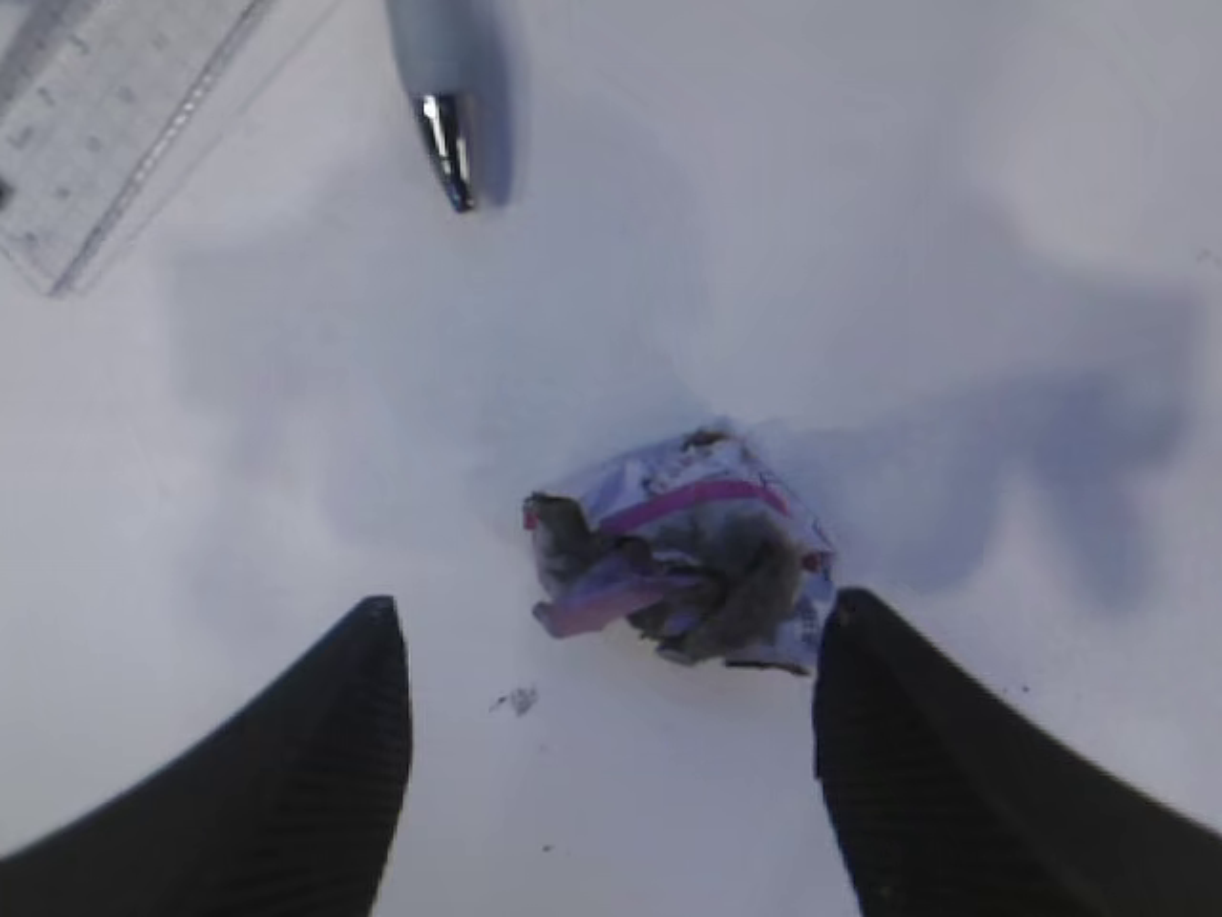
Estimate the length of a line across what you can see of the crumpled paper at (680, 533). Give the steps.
True span ≈ 3.3 cm
Edge pixels: (669, 660), (689, 432)
Span in pixels = √((689 - 669)² + (660 - 432)²) = 229 px
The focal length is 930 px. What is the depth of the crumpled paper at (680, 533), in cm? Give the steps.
Depth = focal length · true span / span in pixels = 930 · 3.3 / 229 = 13.4 cm
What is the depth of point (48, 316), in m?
0.155
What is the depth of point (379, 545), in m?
0.156
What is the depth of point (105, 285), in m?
0.152
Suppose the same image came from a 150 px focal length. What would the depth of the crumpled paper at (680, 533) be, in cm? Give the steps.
Depth = focal length · true span / span in pixels = 150 · 3.3 / 229 = 2.2 cm
